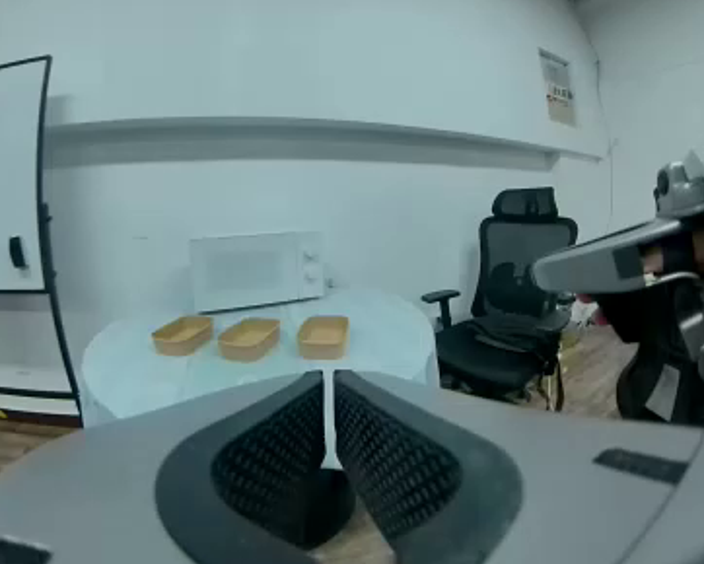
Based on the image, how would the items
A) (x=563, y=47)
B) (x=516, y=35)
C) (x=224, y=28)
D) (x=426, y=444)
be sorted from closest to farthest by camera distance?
(x=426, y=444) < (x=224, y=28) < (x=516, y=35) < (x=563, y=47)

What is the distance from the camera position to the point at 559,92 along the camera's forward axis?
5.596 ft

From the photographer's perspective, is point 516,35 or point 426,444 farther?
point 516,35

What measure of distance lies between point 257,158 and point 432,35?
117.8 cm

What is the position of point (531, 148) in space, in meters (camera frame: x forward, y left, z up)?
(1.786, -1.297, 0.889)

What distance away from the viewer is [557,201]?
1.956 meters

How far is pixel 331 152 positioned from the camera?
4.357ft

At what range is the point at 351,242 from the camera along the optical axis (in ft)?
4.779

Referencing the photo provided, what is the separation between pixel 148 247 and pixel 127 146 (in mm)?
466

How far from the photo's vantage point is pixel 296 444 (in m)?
0.089

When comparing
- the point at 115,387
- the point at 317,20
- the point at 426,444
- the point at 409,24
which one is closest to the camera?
the point at 426,444

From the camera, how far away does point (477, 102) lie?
141.9 cm

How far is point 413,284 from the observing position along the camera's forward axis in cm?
164.4

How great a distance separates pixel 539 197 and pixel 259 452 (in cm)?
163.6

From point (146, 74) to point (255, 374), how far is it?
1203 millimetres

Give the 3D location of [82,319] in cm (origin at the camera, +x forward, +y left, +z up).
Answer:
(105.0, 122.1, -22.8)

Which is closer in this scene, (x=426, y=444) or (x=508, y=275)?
(x=426, y=444)

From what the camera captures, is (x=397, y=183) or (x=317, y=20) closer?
(x=317, y=20)

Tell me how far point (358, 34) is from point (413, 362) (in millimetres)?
1425

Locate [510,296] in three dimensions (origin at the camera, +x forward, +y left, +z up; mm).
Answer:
(1436, -805, -92)

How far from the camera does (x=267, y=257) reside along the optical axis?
0.947 m

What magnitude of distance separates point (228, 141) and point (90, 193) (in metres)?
0.676

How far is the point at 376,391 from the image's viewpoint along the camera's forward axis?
10.3 cm
